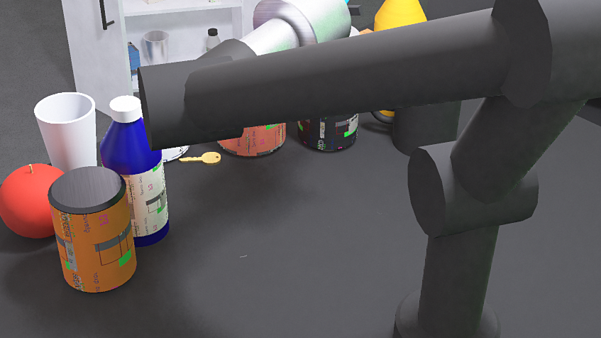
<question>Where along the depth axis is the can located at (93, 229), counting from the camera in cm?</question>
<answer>79.2</answer>
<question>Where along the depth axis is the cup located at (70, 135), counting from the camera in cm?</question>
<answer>93.1</answer>
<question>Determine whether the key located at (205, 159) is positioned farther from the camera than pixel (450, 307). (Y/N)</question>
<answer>Y</answer>
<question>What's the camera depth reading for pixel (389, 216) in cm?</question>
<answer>95.1</answer>
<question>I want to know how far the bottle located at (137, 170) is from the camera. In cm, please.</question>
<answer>84.4</answer>
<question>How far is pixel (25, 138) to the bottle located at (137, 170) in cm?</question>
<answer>163.9</answer>
